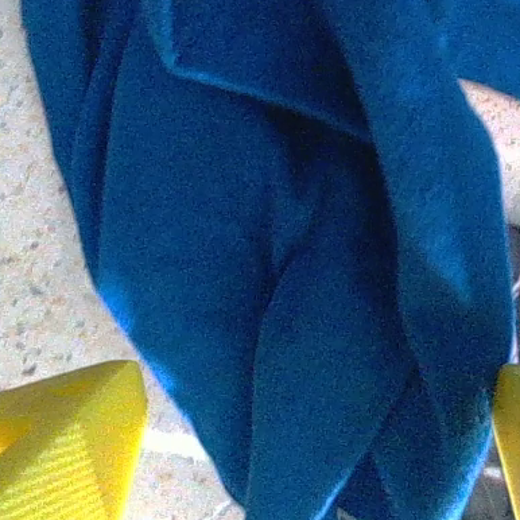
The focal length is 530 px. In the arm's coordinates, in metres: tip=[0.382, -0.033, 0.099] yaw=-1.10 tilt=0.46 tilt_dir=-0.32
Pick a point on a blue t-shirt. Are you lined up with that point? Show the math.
Blue t-shirt: pixel (284, 212)
Where the gripper would land: (280, 334)
Offset right in the picture ≈ 0.002 m
Offset up in the picture ≈ 0.027 m
Picture right, in the arm's axes = (cos(yaw), sin(yaw)) = (cos(-1.10), sin(-1.10)) = (0.454, -0.891)
Picture up, in the arm's axes = (-sin(yaw), cos(yaw)) = (0.891, 0.454)
Move = offset right × picture right + offset up × picture up = 0.002 × (0.454, -0.891) + 0.027 × (0.891, 0.454) = (0.025, 0.010) m
Target = tip + move = (0.382, -0.033) + (0.025, 0.010) = (0.407, -0.023) m
Distance to move = √(0.025² + 0.010²) = 0.027 m
Lined up (within 0.02 m)? 0.027 ≥ 0.02, so no
